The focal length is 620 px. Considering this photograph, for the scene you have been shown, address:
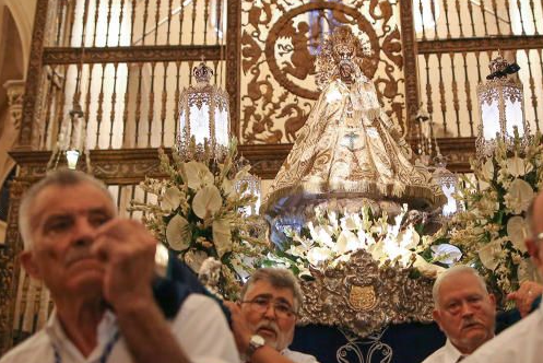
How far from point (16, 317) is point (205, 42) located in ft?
10.6

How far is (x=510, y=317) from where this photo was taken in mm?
2222

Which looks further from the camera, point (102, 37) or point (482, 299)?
point (102, 37)

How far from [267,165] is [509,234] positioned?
3260mm

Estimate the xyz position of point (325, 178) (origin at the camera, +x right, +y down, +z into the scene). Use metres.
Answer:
(0.35, -0.02, 4.01)

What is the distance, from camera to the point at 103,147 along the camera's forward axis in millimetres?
7797

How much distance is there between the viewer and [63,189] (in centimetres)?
127

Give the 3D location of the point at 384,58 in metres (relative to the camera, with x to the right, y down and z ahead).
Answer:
(1.18, -1.28, 6.47)

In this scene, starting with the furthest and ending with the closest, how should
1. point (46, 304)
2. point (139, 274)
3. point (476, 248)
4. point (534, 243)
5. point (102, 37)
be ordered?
point (102, 37) > point (46, 304) > point (476, 248) > point (534, 243) > point (139, 274)

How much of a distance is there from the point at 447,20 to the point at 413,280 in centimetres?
416

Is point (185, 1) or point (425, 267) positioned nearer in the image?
point (425, 267)

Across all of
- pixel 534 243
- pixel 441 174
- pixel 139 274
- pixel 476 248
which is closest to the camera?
pixel 139 274

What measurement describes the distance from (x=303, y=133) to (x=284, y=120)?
193cm

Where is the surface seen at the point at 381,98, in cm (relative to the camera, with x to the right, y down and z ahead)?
(111, -83, 619)

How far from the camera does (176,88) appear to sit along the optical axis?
658cm

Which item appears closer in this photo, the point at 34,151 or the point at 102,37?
the point at 34,151

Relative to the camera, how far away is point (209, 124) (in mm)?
4313

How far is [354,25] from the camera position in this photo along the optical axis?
264 inches

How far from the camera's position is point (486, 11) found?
6732 mm

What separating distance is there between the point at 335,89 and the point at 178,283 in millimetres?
3628

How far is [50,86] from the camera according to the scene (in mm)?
6723

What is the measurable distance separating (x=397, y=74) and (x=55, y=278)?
564 centimetres

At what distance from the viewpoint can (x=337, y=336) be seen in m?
3.05
